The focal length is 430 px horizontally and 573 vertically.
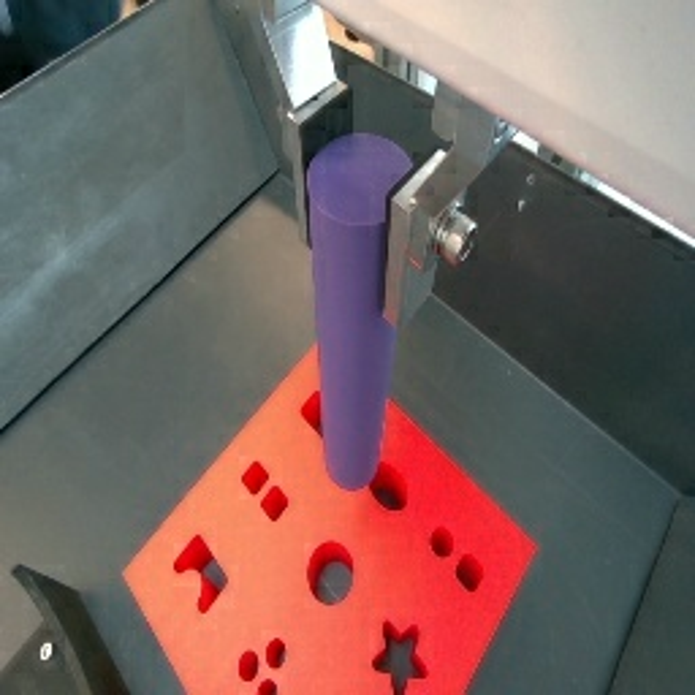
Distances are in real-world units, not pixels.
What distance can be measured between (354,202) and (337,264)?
1.5 cm

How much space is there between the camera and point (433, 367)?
1.453 feet

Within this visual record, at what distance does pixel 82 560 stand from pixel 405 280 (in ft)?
1.291

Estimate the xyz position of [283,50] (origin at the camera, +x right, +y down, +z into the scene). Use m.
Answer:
(-0.016, -0.062, 0.117)

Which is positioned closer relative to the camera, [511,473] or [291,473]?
[291,473]

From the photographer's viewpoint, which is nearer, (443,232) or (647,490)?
(443,232)

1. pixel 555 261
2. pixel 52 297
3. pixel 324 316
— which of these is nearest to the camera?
pixel 324 316

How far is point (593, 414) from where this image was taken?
0.402m

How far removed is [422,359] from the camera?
44.8 cm

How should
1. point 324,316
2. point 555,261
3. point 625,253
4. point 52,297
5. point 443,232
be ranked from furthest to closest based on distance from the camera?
point 52,297 → point 555,261 → point 625,253 → point 324,316 → point 443,232

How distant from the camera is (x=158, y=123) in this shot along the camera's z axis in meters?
0.501

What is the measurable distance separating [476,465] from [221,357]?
10.76 inches

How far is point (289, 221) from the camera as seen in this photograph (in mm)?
535

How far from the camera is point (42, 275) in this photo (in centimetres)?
44.8

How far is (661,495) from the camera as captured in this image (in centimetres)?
37.6

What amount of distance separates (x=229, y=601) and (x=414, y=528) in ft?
0.478

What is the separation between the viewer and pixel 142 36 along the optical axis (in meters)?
0.488

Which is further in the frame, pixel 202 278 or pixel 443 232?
pixel 202 278

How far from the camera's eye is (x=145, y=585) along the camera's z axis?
32.2 cm

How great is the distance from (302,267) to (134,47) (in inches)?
10.69

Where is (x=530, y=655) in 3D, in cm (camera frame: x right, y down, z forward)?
(15.2, 18.4, 33.4)

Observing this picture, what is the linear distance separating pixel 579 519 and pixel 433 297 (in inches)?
8.59

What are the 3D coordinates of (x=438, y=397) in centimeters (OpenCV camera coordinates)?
(10.0, 3.8, 42.9)
